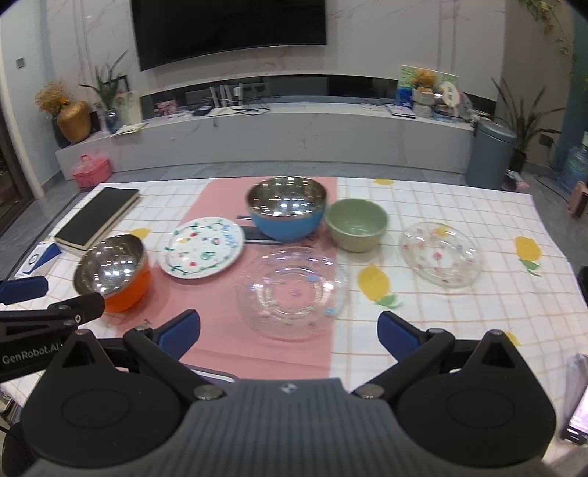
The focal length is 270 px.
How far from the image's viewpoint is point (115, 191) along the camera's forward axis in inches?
22.42

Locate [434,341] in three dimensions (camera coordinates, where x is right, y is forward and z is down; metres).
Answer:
(0.048, 0.079, 0.031)

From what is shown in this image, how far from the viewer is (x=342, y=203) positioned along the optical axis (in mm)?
425

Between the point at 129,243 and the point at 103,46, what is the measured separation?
1.97m

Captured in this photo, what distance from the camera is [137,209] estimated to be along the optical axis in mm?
543

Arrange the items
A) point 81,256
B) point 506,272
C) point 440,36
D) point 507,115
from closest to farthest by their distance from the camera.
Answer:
point 506,272 → point 81,256 → point 440,36 → point 507,115

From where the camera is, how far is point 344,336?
310 mm

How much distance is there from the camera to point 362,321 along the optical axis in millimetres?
323

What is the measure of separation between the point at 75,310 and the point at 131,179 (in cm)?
177.9

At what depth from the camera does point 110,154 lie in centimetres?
158.7

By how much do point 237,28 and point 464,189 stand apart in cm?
141.5

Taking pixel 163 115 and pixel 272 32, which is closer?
pixel 272 32

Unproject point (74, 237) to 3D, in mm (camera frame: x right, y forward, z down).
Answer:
(-447, 444, -20)

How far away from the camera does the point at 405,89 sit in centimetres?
133.5

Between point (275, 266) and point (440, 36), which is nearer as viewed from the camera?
point (275, 266)

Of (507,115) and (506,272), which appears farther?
(507,115)

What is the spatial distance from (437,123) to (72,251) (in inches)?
64.72

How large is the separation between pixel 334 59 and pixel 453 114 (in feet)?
2.53

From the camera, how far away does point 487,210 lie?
0.48 metres

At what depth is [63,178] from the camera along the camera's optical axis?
1.80 meters

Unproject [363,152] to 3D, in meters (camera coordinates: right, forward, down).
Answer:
(0.413, 1.444, -0.534)

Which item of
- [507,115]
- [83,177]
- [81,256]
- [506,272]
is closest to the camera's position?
[506,272]

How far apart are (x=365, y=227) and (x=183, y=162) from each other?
1501 millimetres
